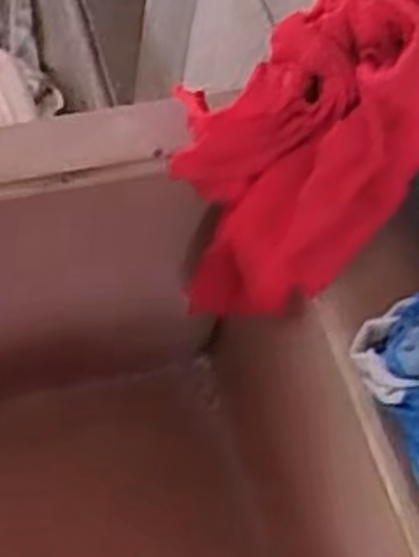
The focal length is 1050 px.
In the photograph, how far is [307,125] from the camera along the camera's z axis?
459 millimetres

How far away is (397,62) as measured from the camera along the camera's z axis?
436mm

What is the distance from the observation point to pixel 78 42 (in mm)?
1404

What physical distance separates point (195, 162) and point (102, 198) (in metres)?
0.052

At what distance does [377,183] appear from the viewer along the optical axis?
0.441 metres

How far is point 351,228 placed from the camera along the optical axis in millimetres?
438

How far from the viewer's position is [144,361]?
0.634m

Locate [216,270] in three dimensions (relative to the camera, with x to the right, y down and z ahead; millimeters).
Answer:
(3, -4, 491)

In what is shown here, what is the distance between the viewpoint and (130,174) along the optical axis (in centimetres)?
48.1

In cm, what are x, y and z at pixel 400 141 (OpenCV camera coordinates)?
(7.9, -5.8, 44.7)

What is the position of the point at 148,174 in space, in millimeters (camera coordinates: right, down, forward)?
(-28, -48, 483)

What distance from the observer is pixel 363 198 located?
1.438 ft

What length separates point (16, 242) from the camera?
491 mm
